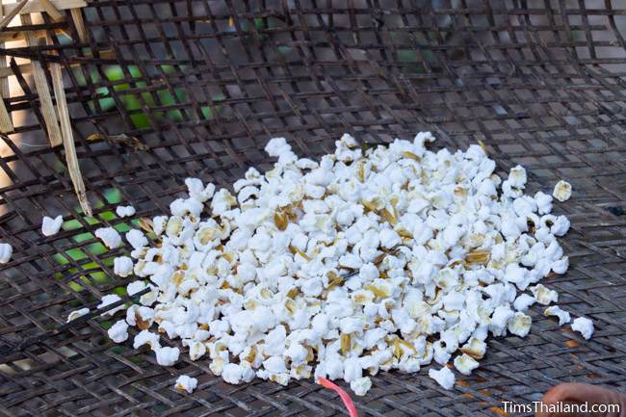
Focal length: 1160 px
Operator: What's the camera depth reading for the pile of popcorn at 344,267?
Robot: Approximately 48.2 centimeters.
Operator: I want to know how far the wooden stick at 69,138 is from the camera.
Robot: Somewhere near 51.9 centimeters.
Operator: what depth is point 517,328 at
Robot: 47.2 centimeters.
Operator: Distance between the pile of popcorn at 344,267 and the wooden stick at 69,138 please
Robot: Somewhere around 13.9 centimeters.
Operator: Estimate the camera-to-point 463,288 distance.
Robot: Approximately 47.8 centimeters.
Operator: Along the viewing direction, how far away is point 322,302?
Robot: Approximately 47.3 centimeters.
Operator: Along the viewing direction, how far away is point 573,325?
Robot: Somewhere near 47.2 centimeters.
